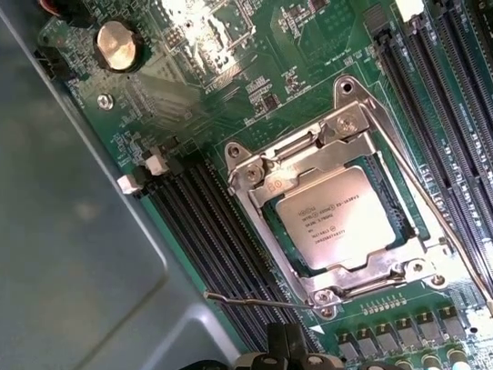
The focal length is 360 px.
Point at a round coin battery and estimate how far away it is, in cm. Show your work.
Pixel: (116, 45)
Opposite edges: (106, 23), (131, 67)
Size in the image = sqrt((131 - 106)^2 + (67 - 23)^2) = 51 px
Actual size ≈ 2.1 cm
Depth = focal length * actual size / size in the image = 360 * 2.1 / 51 = 14.8 cm
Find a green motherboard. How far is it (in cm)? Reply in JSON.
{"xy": [195, 90], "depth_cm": 16.1}
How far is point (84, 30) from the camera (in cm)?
16.5
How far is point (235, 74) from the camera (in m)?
0.153
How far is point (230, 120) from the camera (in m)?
0.161
